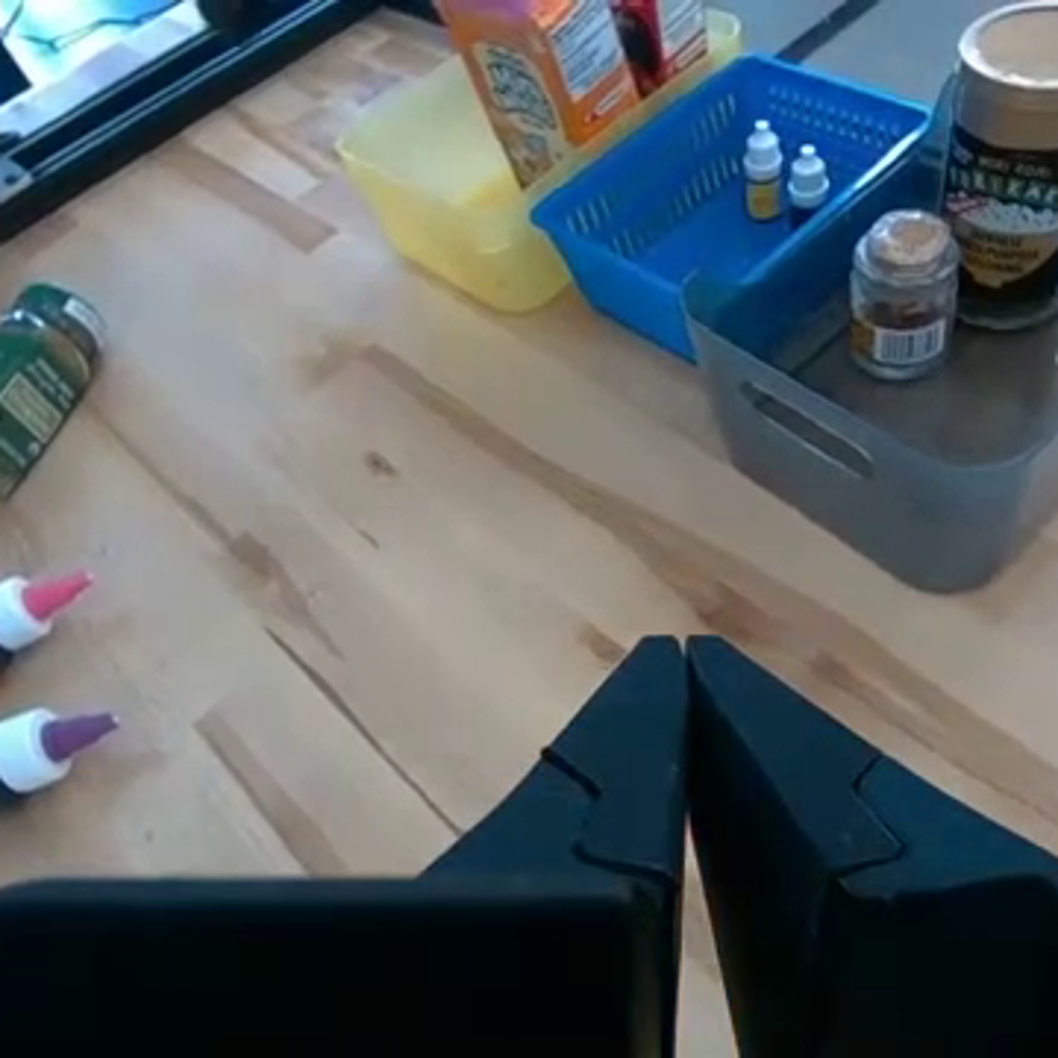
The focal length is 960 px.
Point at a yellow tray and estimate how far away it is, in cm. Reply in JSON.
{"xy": [512, 280], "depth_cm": 44.9}
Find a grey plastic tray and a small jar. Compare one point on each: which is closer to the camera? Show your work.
Grey plastic tray: pixel (930, 468), depth ≈ 28.0 cm
Small jar: pixel (903, 280), depth ≈ 36.0 cm
Comparison: 28.0 < 36.0
Closer to the camera: grey plastic tray
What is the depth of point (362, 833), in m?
0.33
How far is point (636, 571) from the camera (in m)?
0.37
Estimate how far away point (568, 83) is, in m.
0.42
